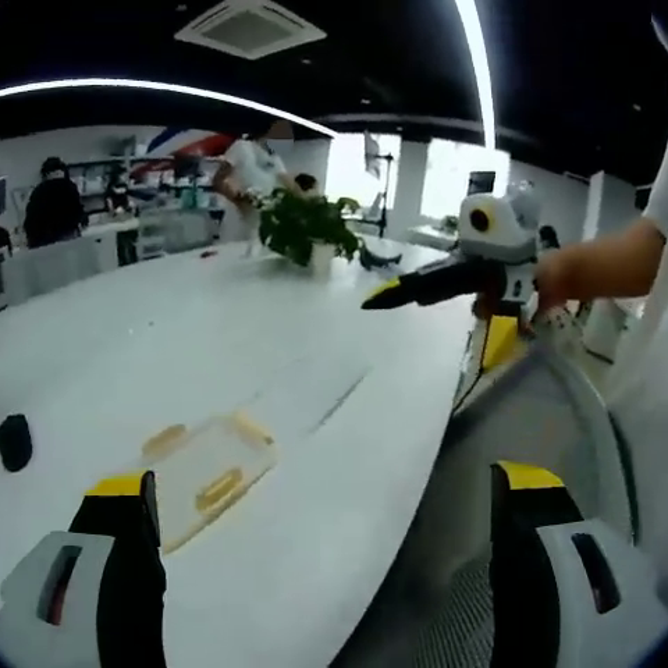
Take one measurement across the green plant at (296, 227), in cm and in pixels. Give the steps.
Actual size ≈ 30.3 cm
Edge pixels: (260, 223), (354, 235)
Size in pixels = sqrt((354 - 260)^2 + (235 - 223)^2) = 95 px
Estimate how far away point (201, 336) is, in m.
0.54
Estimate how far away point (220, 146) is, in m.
4.45
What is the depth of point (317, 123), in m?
4.81
